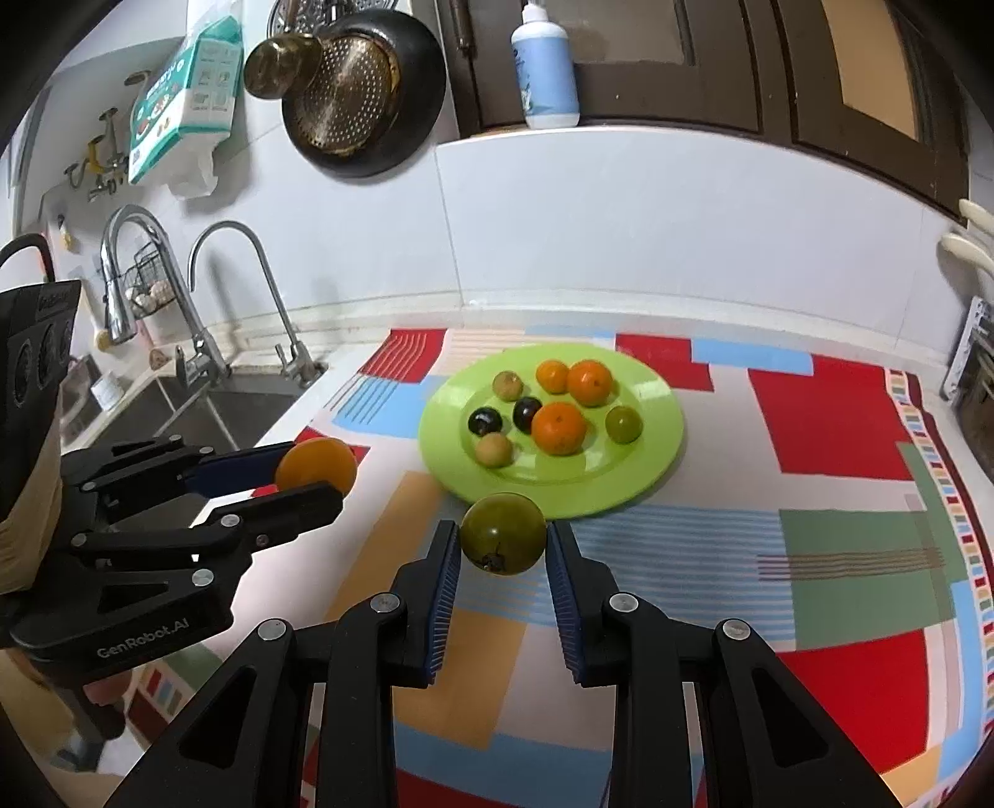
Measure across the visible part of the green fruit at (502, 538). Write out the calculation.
Physical span ≈ 2.6 cm
Opposite edges: (502, 493), (502, 575)
Span in the image = 575 - 493 = 82 px
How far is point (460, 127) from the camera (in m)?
0.358
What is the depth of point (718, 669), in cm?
5.4
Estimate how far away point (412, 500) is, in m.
0.280
